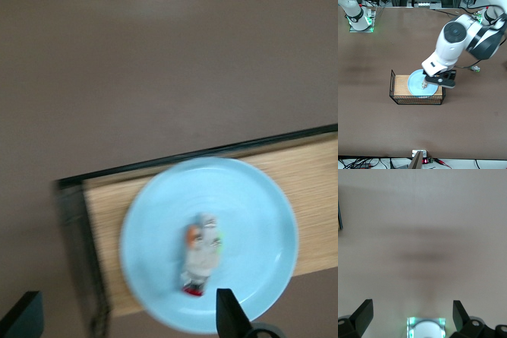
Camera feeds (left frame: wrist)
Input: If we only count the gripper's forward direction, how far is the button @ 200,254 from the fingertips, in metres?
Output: About 0.153 m.
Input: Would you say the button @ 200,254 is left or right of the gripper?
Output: Right.
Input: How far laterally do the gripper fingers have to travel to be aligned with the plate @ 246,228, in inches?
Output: Right: 4.6 in.
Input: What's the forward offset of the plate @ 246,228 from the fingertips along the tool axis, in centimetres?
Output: About 15.8 cm.
